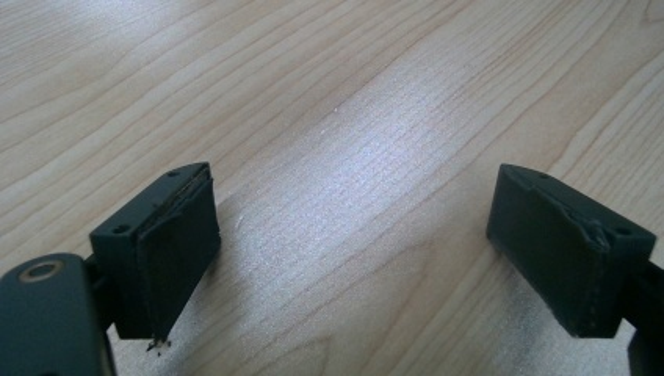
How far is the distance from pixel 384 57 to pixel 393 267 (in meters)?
0.081

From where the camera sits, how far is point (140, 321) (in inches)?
2.57

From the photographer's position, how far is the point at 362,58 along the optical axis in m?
0.132

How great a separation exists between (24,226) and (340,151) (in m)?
0.099

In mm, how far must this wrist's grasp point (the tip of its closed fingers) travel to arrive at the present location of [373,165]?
10

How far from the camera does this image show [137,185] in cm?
10.8

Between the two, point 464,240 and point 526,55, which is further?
point 526,55

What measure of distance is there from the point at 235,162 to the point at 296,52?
2.05 inches

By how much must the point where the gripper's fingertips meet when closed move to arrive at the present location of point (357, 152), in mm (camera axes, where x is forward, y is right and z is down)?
(3, -1, -14)

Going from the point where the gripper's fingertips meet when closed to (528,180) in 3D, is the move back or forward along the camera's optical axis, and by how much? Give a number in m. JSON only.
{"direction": "back", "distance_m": 0.030}

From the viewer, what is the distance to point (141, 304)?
64 millimetres

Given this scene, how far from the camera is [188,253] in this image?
0.078 meters

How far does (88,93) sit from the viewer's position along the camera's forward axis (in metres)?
0.122

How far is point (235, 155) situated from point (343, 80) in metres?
0.049

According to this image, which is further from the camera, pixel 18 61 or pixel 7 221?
pixel 18 61

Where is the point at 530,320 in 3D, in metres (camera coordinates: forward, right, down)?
(0.094, 0.055, 0.037)

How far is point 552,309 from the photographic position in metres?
0.074

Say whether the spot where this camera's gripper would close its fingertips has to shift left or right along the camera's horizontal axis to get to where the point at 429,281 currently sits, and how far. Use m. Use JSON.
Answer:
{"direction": "right", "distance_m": 0.018}

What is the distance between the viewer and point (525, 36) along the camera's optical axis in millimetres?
138

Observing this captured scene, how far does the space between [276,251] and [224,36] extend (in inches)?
3.56

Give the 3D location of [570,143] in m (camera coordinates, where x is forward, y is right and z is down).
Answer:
(0.118, 0.083, -0.016)

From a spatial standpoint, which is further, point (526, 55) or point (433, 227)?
point (526, 55)

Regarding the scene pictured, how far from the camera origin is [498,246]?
0.093 m

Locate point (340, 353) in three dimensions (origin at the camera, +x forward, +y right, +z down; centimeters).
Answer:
(9.0, 0.2, 4.4)

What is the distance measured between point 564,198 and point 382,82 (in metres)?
0.076
